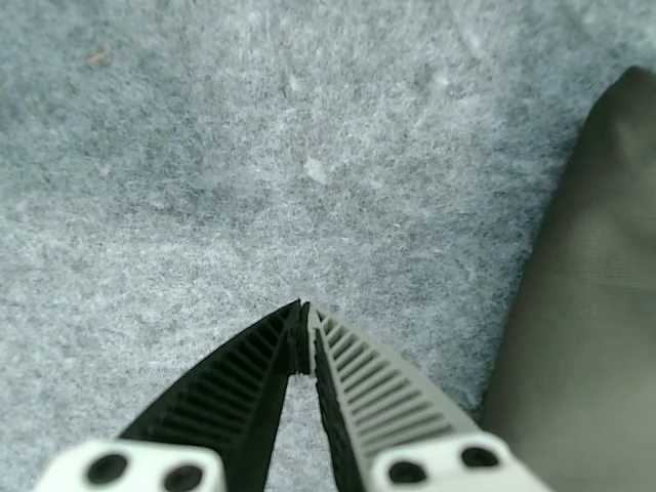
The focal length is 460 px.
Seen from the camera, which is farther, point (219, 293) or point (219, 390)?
point (219, 293)

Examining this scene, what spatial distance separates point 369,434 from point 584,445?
0.107 meters

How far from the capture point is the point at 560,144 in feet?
0.399

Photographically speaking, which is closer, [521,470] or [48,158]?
[521,470]

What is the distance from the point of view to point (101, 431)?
0.179 metres

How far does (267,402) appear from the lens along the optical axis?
99 mm

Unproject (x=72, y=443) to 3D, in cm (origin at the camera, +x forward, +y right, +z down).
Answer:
(18.2, -9.6, 7.9)

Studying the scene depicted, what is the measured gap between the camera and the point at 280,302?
14.8cm

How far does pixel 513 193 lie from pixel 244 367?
0.085m

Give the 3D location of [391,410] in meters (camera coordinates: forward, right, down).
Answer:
(0.086, 0.013, 0.031)

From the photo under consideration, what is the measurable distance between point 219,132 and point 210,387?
0.065 m

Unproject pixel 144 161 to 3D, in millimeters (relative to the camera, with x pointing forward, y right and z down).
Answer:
(128, -48, -22)

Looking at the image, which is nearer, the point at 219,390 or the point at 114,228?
the point at 219,390

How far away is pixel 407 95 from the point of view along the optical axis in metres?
0.116

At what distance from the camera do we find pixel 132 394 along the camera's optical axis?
0.170 m

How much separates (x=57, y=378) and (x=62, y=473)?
0.116 metres

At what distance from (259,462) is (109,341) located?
8.8 centimetres

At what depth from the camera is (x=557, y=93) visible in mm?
116

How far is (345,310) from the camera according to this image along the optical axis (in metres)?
0.148

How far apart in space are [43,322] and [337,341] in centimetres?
10.8

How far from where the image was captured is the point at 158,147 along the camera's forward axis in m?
0.126
